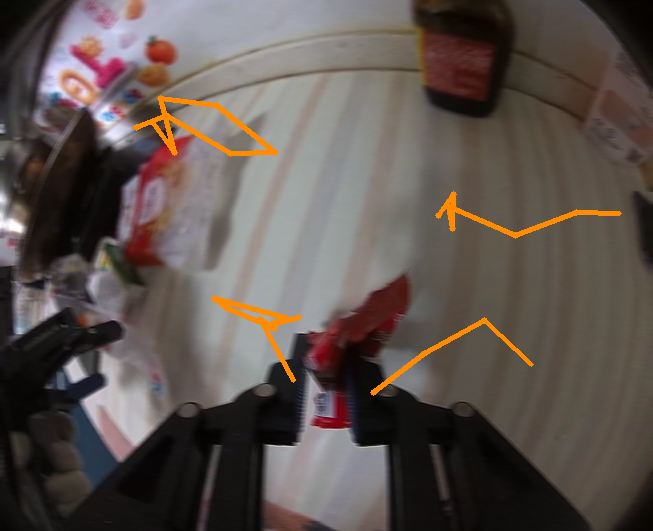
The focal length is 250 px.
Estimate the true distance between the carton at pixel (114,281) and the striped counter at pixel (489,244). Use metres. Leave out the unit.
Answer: 0.326
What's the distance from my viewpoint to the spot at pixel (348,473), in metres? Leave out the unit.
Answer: 0.127
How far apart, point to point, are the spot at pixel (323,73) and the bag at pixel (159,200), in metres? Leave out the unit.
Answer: 0.232
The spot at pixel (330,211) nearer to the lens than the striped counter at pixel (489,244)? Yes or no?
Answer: no
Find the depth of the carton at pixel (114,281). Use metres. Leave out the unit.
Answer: 0.197
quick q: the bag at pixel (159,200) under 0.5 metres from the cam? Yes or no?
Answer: yes
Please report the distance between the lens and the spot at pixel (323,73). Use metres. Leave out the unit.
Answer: 0.223
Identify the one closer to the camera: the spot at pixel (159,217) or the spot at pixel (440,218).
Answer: spot at pixel (440,218)
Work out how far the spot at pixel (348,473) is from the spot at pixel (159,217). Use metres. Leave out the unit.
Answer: 0.277
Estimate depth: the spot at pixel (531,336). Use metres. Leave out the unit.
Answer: 0.114
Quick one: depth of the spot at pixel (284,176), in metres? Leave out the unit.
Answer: 0.195
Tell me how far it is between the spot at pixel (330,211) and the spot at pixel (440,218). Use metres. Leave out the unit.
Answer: 0.075
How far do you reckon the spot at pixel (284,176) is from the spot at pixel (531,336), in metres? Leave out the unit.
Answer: 0.215
